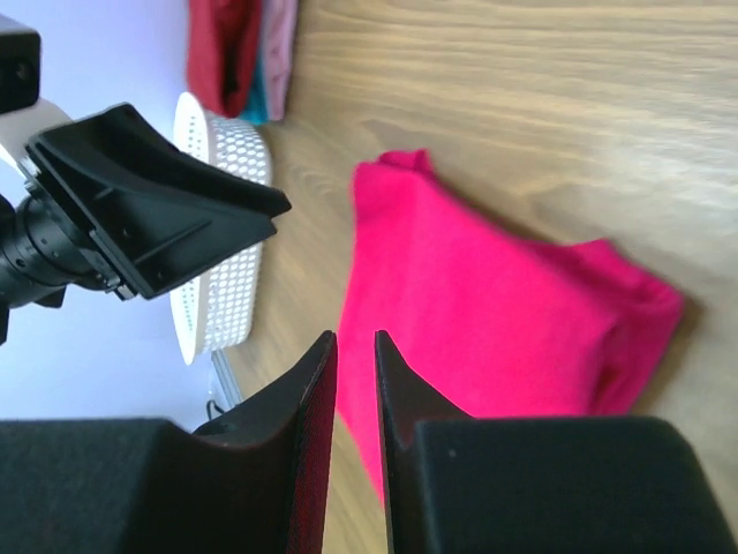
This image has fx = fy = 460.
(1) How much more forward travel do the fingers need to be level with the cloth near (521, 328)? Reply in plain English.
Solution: Roughly 4.3 cm.
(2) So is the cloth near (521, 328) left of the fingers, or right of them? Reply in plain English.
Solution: Going by the photo, right.
